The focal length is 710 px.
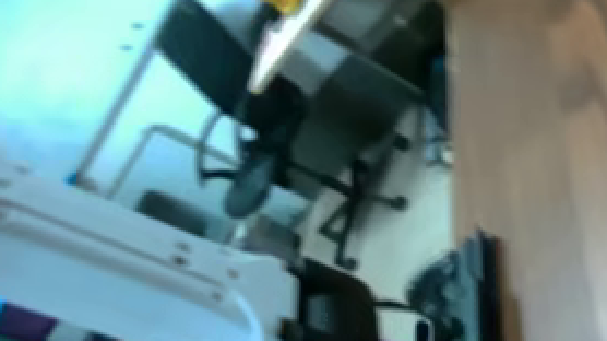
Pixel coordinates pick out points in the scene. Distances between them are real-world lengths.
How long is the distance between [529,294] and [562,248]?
40mm

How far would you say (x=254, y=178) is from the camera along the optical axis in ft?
8.994

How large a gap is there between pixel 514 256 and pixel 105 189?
3.086 m

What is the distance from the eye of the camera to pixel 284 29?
2275 millimetres

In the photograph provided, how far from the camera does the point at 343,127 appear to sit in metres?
2.857

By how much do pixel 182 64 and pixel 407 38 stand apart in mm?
827

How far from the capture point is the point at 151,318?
1.215 ft

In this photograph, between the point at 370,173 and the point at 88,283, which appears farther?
the point at 370,173

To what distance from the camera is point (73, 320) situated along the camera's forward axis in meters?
0.369

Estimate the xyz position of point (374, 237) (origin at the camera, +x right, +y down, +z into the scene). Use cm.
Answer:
(27.6, 25.1, 266.3)

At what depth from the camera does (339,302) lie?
16.33 inches

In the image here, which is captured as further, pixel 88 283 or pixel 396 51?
pixel 396 51

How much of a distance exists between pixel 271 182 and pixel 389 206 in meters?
0.447

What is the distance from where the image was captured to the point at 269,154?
269.4cm

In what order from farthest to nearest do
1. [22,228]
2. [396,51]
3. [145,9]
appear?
[145,9] > [396,51] > [22,228]

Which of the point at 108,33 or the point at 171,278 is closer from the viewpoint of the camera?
the point at 171,278

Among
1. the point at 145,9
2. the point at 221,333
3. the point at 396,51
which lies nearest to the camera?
the point at 221,333

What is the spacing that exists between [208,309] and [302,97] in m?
2.369

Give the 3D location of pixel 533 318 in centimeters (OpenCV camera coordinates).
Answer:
(15.6, 10.0, 46.1)

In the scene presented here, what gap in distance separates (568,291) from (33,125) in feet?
10.086

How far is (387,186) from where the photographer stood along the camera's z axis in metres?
2.745

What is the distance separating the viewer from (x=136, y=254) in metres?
0.368

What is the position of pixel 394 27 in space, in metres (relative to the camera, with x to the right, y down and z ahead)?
(0.336, -0.520, 2.557)
